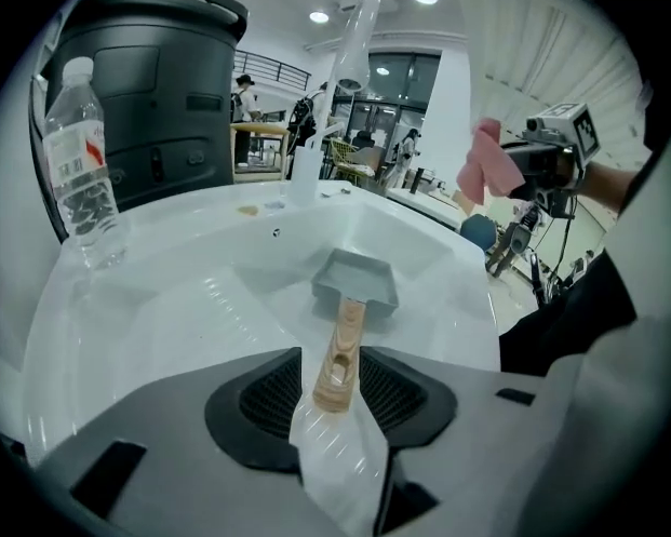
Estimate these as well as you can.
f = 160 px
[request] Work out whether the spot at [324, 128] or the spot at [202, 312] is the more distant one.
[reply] the spot at [324, 128]
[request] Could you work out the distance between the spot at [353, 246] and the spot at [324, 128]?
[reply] 323 millimetres or so.
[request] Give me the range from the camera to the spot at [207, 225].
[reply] Roughly 201 millimetres.
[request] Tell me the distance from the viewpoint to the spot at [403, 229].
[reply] Maybe 416 millimetres.
